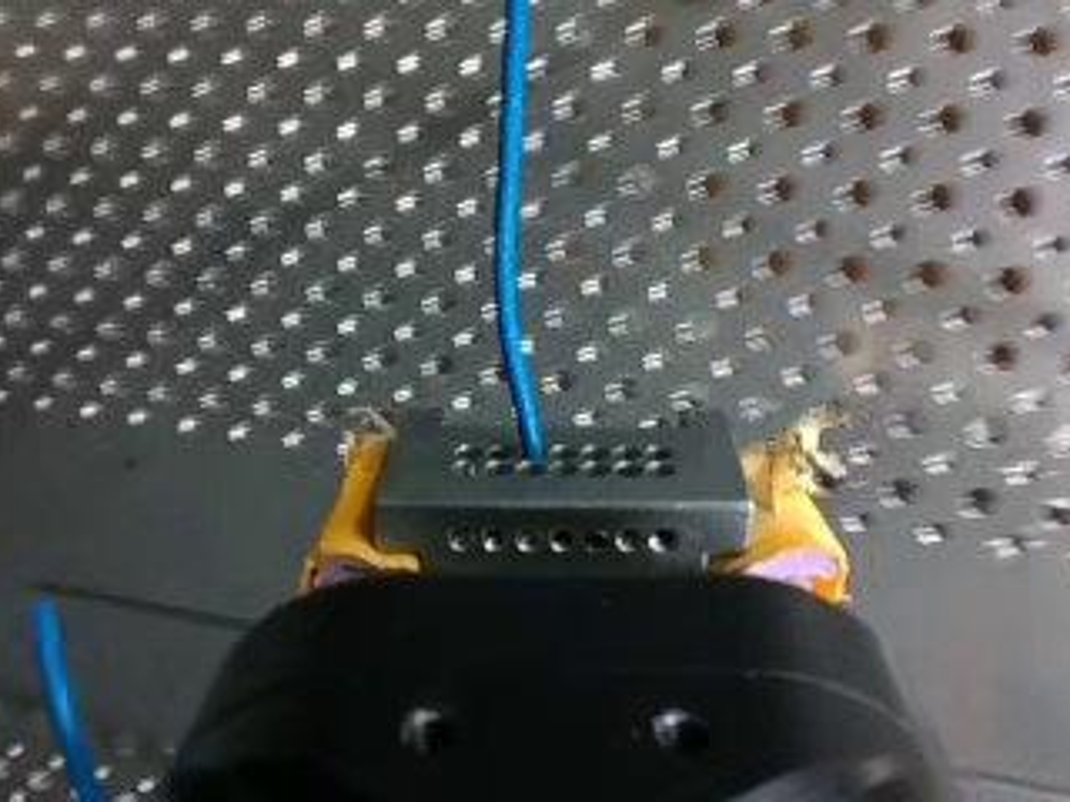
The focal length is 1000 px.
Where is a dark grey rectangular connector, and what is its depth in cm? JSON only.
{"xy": [633, 506], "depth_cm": 11.2}
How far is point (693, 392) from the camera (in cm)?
29.3
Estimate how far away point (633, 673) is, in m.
0.078
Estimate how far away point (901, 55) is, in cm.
26.3
